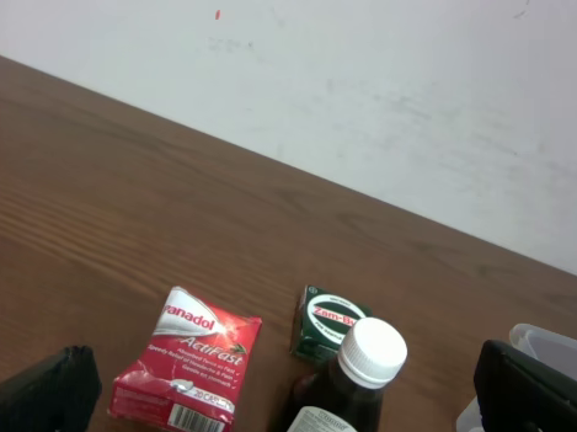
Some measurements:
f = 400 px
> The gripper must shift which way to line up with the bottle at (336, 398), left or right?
right
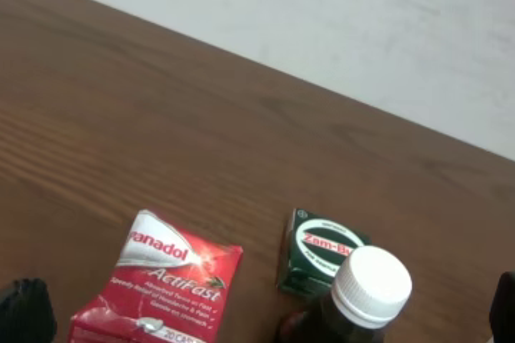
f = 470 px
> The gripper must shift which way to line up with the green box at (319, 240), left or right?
right
